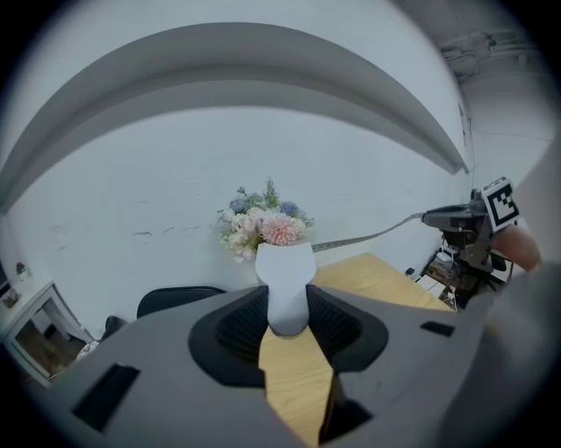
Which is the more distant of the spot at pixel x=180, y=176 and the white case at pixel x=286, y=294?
spot at pixel x=180, y=176

